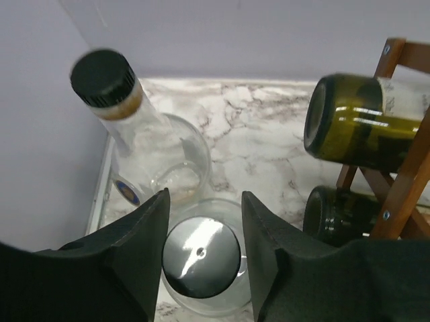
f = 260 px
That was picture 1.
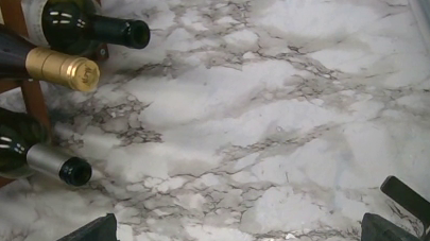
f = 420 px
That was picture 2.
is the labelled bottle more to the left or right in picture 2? Left
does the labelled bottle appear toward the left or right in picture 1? Right
